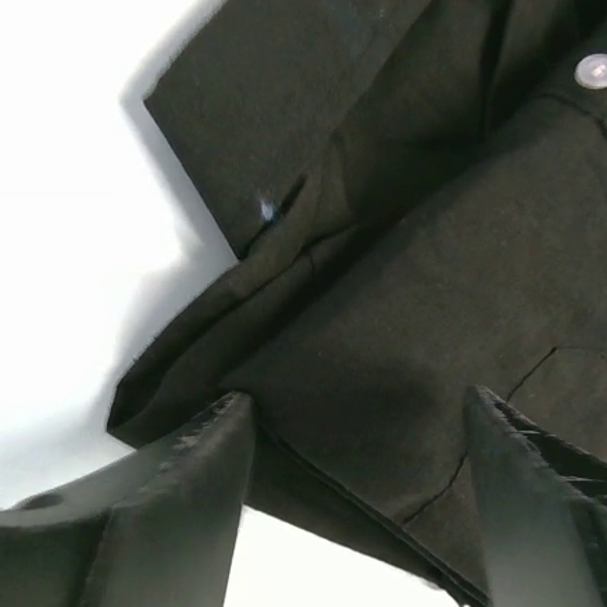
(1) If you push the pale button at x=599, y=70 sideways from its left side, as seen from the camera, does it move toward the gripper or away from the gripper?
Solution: away from the gripper
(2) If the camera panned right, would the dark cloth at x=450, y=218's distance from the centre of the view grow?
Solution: no
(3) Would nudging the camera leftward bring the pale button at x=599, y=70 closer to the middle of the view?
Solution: no
